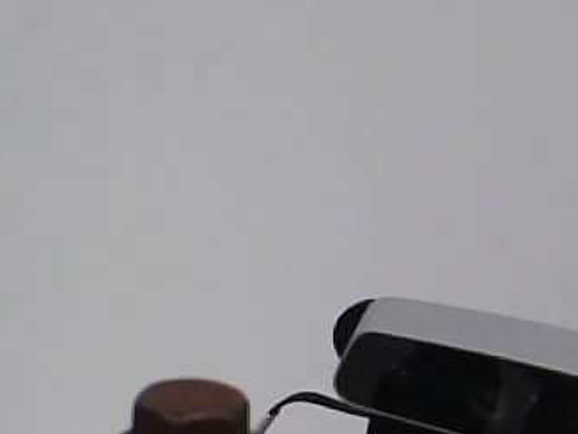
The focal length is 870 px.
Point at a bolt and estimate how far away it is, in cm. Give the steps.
Position in the image: (192, 429)
Edges: (132, 421), (247, 421)
Span in pixels = 247 - 132 = 115 px
True span ~ 1.4 cm
Distance from the camera = focal length * true span / span in pixels = 870 * 1.4 / 115 = 10.6 cm
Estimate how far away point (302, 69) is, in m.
0.60
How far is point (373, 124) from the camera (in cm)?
59.5
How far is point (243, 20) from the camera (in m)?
0.60
